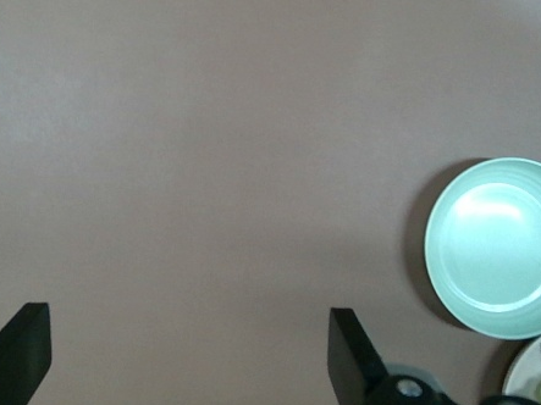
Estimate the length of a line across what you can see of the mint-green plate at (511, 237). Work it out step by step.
Real size ≈ 19.8 cm
Edge pixels: (511, 159), (511, 338)
Size in pixels = 338 - 159 = 179 px
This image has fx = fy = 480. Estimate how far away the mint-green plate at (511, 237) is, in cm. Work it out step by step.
Depth = focal length · real size / size in pixels = 480 · 19.8 / 179 = 53.1 cm
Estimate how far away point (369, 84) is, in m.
0.538
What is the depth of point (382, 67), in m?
0.539
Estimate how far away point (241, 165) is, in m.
0.525
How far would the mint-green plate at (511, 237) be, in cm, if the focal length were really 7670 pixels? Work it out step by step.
Depth = focal length · real size / size in pixels = 7670 · 19.8 / 179 = 848.4 cm
